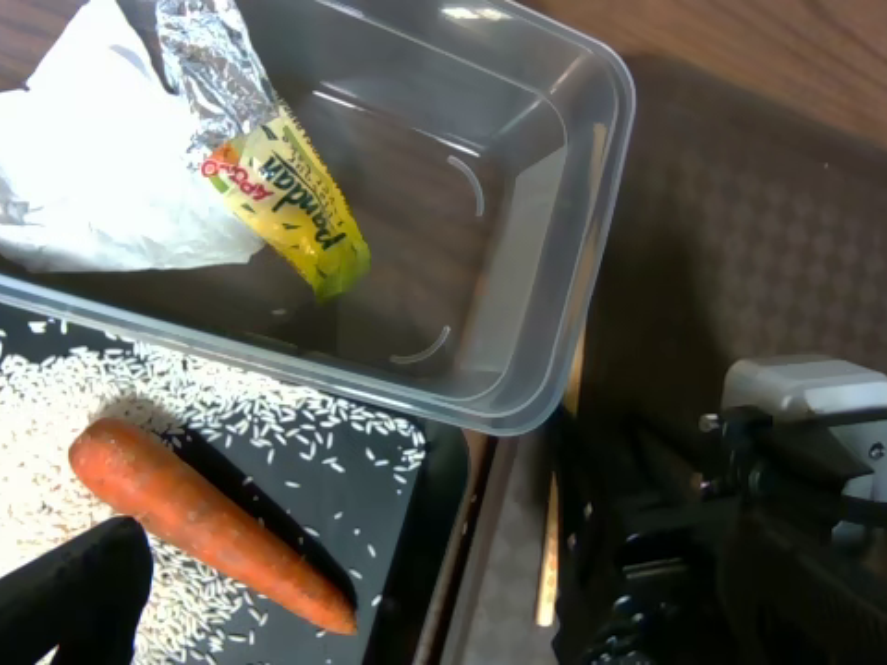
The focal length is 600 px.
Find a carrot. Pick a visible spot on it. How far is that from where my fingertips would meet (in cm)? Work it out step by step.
Where the fingertips would meet: at (429, 546), depth: about 9.5 cm
Carrot: at (148, 486), depth: about 22.1 cm
Ahead = object depth - fingertip depth = 22.1 - 9.5 = 12.6 cm
Right of the fingertips: about -10.5 cm
Down from the fingertips: about 2.3 cm
Total distance = sqrt(ahead^2 + right^2 + down^2) = sqrt(12.6^2 + (-10.5)^2 + 2.3^2) = 16.6 cm
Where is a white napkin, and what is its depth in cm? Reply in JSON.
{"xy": [50, 157], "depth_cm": 23.2}
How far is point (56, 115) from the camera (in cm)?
23.3
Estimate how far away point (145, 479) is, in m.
0.221
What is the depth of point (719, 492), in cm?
18.0
